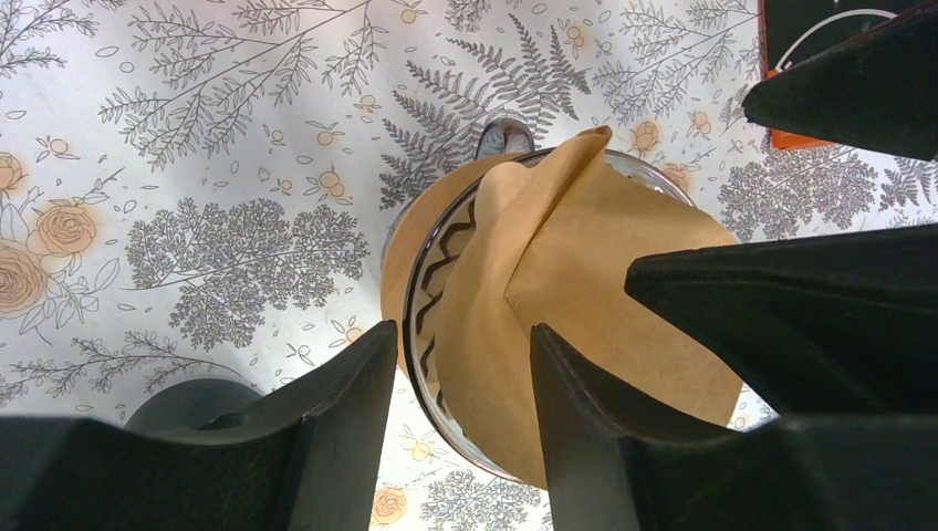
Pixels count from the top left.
finger-to-brown paper coffee filter seen at (567,226) gap - 2 in
